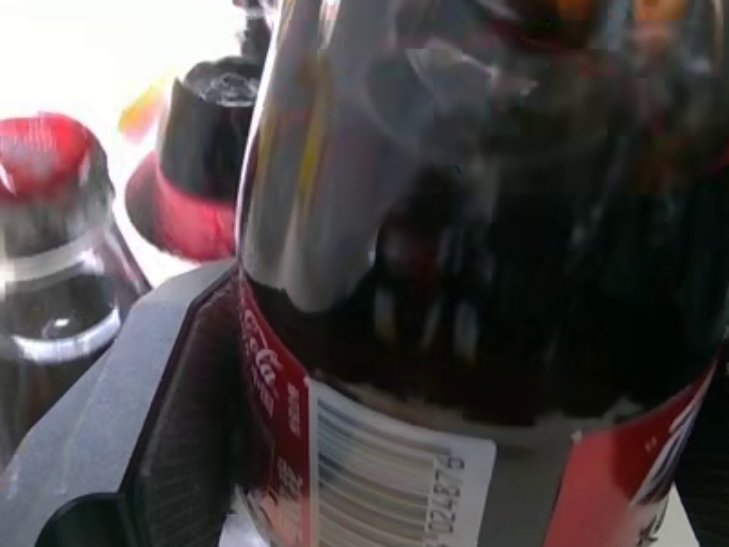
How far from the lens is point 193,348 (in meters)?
0.074

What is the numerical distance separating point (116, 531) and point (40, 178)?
68mm

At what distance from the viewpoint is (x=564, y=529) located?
6.7 centimetres

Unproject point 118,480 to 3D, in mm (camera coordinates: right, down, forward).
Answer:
(-20, 17, 60)

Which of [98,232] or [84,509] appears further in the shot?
[98,232]

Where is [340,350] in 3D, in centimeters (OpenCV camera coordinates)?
(-0.2, 0.6, 6.1)

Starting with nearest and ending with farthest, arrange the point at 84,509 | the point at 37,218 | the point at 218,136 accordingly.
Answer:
the point at 84,509
the point at 37,218
the point at 218,136

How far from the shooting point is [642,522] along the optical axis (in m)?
0.074

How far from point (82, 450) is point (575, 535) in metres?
0.045

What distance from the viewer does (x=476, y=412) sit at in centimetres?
5.9

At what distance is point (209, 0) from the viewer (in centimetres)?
17.3

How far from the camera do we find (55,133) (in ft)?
0.382

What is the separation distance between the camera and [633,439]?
0.208ft

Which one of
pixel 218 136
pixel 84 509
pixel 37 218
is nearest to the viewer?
pixel 84 509

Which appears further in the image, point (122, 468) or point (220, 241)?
point (220, 241)

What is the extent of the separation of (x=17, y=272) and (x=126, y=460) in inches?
2.73

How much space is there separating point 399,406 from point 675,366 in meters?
0.024

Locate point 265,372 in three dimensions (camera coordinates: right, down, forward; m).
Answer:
(-0.009, 0.009, 0.069)

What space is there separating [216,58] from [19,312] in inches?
3.57

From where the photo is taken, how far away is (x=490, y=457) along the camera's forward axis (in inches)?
2.39

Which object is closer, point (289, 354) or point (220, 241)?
point (289, 354)

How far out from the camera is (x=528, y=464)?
0.061m
